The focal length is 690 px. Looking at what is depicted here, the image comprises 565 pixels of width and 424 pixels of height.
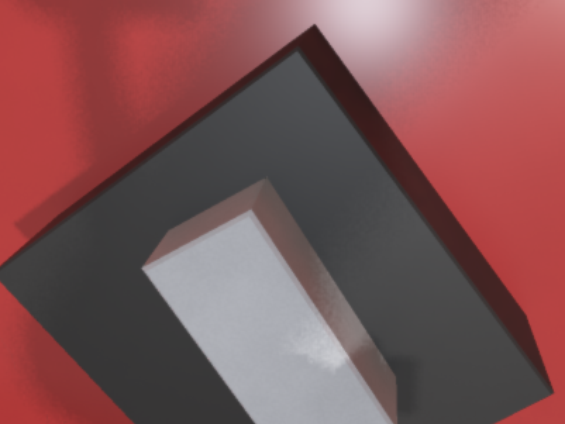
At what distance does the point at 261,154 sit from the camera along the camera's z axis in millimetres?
165

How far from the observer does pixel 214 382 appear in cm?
19.3

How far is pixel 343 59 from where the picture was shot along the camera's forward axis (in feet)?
0.637

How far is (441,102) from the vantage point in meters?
0.195

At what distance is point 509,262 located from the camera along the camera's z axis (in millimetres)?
211

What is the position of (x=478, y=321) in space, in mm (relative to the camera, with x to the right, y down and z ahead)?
(50, 28, 175)

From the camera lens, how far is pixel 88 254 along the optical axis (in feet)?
0.600

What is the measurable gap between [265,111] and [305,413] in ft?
0.235

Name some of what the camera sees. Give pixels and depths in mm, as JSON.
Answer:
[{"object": "box", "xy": [352, 228], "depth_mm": 169}, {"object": "block", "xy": [274, 320], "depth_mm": 157}]

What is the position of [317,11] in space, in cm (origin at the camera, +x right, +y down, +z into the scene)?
(1.0, -5.6, 19.0)

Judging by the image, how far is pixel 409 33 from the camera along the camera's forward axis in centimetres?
18.8

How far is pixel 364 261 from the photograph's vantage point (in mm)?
172
